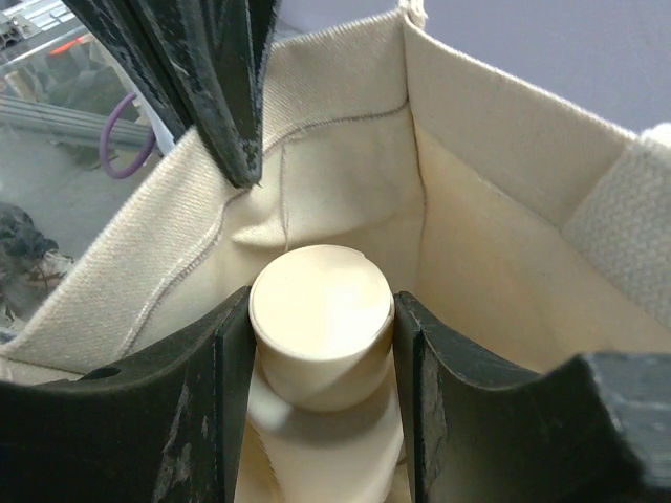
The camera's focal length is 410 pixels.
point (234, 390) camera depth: 4 inches.
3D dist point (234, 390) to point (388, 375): 2 inches.
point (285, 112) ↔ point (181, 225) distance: 2 inches.
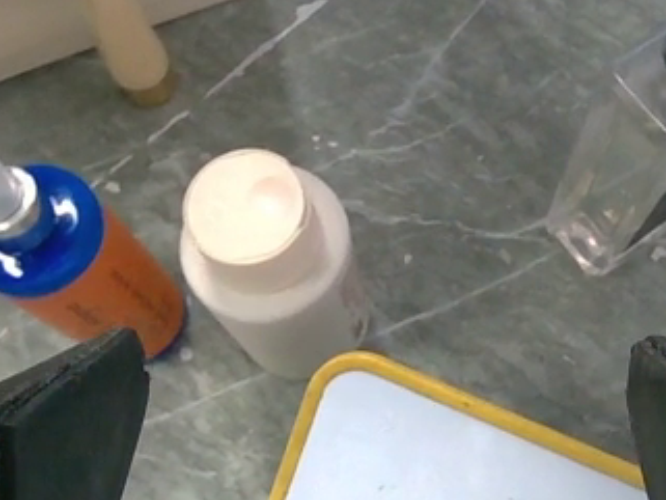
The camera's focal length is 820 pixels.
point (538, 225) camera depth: 18 inches.
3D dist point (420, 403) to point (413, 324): 6 inches.
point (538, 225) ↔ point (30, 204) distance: 11 inches.
